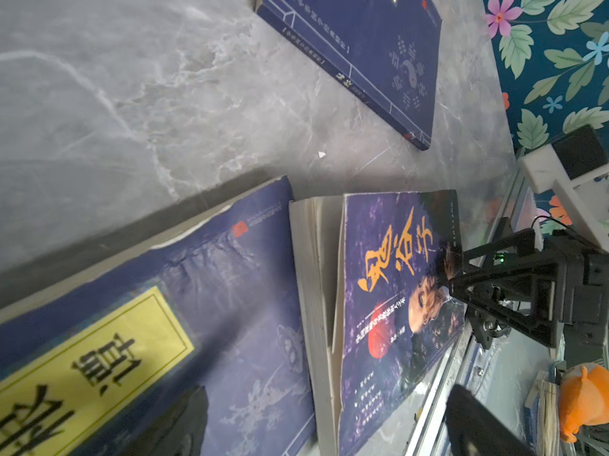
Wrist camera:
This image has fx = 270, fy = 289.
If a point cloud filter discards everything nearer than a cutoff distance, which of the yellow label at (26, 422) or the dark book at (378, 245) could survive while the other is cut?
the dark book

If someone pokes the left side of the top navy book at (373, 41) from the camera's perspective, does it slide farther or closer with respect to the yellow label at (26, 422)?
farther

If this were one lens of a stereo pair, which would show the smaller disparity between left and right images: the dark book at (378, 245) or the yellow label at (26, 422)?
the dark book

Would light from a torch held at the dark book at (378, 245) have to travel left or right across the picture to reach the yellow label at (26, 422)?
left

